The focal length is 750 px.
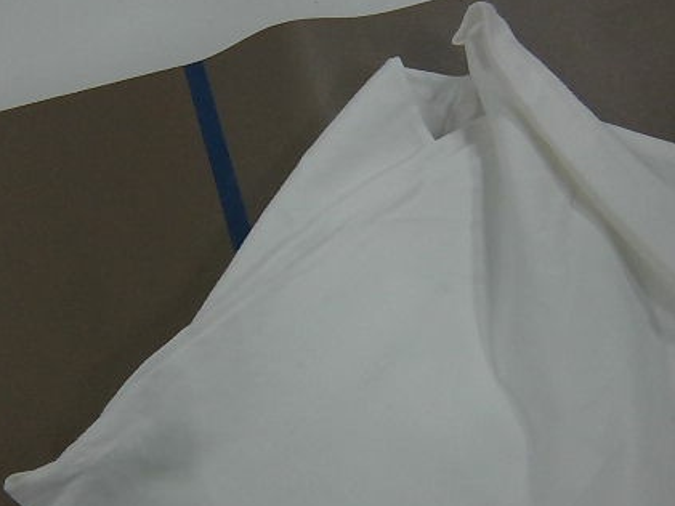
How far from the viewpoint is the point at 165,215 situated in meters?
0.345

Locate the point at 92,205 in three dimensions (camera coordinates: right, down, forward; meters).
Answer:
(-0.116, -0.022, 0.347)

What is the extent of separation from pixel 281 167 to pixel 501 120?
0.348ft

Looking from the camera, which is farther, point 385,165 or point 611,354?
point 385,165

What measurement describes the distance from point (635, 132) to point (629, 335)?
0.102 metres

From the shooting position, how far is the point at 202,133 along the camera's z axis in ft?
1.189

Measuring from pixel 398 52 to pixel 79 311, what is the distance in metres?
0.202

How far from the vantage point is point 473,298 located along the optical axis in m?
0.328

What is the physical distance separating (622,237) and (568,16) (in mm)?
125

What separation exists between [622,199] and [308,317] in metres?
0.152

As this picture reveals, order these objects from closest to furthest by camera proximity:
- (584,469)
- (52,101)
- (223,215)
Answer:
(584,469), (223,215), (52,101)

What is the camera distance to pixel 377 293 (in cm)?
32.8

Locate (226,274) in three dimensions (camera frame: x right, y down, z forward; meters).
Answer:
(-0.047, 0.009, 0.313)

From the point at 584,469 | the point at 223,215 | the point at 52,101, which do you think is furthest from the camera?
the point at 52,101

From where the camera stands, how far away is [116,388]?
0.313 metres

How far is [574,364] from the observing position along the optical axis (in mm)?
315

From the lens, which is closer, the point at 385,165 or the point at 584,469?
the point at 584,469

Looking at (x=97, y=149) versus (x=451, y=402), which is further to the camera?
(x=97, y=149)

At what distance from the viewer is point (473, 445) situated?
11.85 inches

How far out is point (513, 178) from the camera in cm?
35.1

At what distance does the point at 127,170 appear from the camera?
1.163ft

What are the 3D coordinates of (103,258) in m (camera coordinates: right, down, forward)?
(-0.107, 0.003, 0.336)
